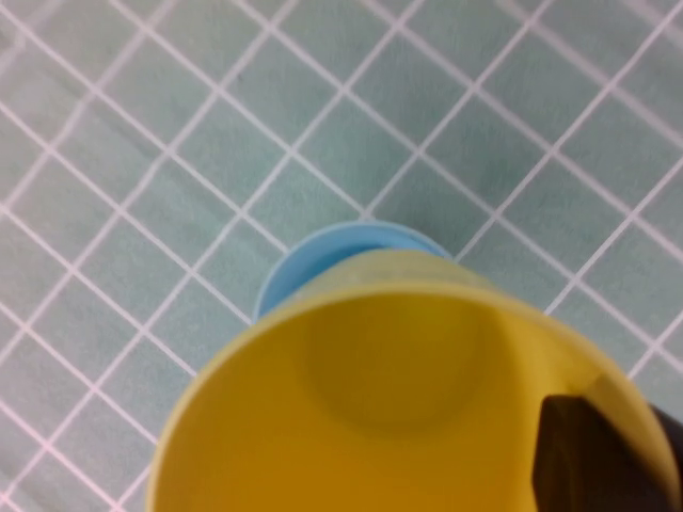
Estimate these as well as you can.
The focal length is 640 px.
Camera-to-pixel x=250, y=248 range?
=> About 13.1 in.
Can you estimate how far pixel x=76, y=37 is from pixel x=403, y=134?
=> About 7.0 in.
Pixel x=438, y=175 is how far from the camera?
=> About 12.8 in.
